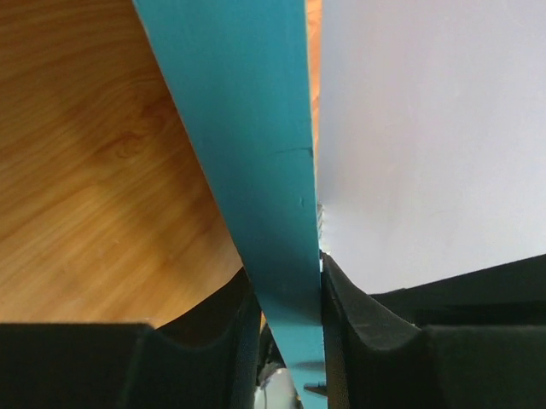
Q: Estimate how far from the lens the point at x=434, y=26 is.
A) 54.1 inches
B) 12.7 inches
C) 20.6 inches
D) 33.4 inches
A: C
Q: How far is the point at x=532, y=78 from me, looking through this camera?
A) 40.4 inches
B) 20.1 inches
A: B
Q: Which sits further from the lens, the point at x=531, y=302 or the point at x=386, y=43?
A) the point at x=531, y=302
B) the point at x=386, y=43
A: B
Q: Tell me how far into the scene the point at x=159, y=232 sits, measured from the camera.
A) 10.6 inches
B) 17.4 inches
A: A
